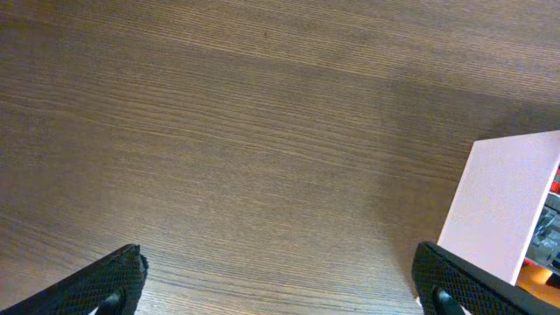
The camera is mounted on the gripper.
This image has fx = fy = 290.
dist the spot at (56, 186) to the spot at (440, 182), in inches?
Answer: About 17.1in.
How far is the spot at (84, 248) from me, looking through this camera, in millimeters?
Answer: It's about 322mm away.
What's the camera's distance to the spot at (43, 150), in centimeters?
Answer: Estimated at 32.8cm.
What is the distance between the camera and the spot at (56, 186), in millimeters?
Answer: The spot at (56, 186) sits about 326mm away.
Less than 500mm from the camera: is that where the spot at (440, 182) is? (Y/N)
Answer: Y
